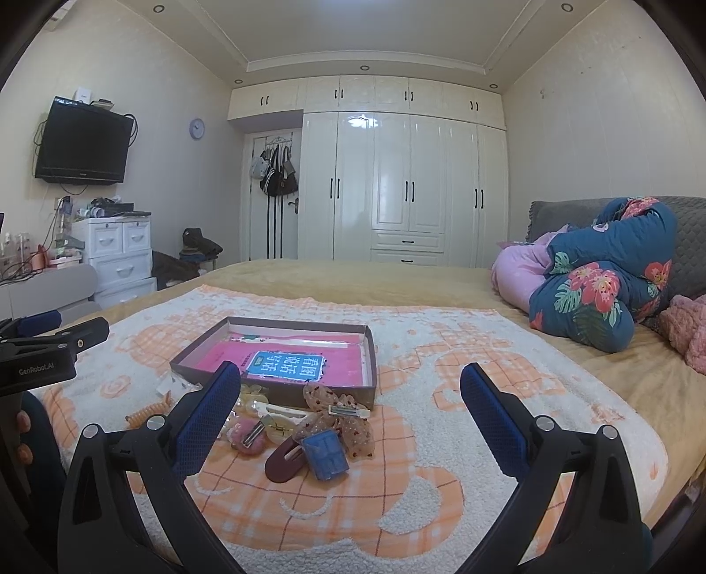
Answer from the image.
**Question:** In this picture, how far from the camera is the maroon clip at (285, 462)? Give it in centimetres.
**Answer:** That's 21.6 centimetres.

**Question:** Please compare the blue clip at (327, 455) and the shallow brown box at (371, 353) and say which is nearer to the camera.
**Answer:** Going with the blue clip.

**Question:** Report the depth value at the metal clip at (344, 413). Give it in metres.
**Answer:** Depth: 0.264 metres.

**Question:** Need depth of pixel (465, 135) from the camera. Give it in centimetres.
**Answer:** 250.6 centimetres or so.

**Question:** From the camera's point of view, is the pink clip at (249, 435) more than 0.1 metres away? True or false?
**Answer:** True.

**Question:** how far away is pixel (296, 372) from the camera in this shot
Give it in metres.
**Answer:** Estimated at 0.414 metres.

